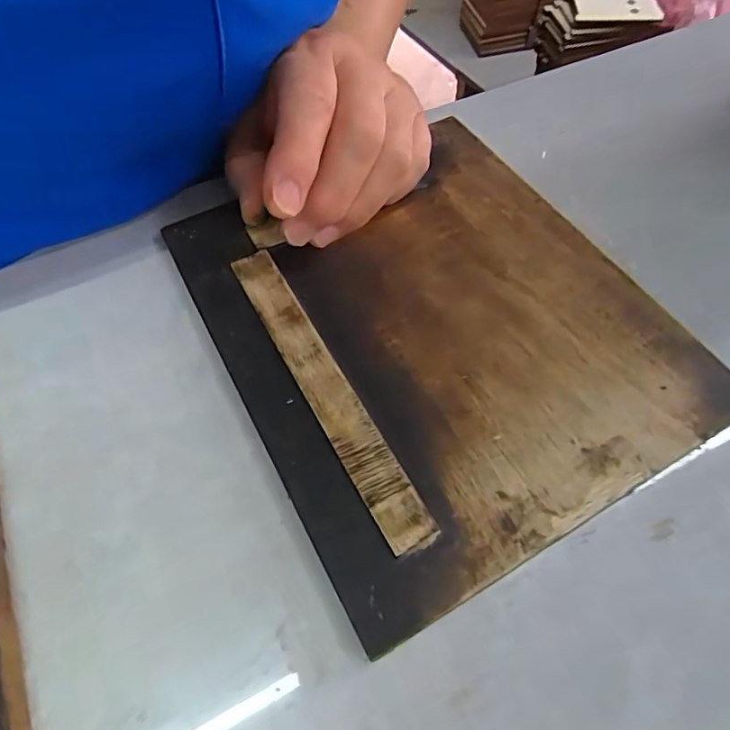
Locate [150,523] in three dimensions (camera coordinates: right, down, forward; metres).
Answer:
(-0.072, 0.053, 0.169)

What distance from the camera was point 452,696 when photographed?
0.14 metres

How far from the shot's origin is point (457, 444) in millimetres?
171

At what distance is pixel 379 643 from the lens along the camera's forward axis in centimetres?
14.3

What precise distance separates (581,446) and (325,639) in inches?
4.09

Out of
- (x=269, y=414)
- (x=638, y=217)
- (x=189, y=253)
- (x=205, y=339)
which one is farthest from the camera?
(x=638, y=217)

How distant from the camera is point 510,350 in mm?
189

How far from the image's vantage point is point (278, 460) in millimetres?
175

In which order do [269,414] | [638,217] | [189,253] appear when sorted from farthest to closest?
[638,217] > [189,253] > [269,414]

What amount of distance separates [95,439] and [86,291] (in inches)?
2.89

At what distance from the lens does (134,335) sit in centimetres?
21.2

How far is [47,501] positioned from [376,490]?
11.4 cm

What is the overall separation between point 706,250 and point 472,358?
0.18 meters

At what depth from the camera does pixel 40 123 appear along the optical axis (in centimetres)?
17.7

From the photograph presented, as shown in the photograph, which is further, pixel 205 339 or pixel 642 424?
pixel 205 339

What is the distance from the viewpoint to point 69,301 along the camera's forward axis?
0.22m

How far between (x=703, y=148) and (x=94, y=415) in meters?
0.35

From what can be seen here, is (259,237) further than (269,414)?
Yes

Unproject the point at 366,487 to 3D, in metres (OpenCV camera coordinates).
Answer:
(0.001, 0.040, 0.164)

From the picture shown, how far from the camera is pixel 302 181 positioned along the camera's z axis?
0.18 meters

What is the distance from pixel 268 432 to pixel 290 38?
15.1cm

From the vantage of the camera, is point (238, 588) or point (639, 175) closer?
point (238, 588)

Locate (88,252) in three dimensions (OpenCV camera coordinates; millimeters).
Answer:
(-127, -52, 237)
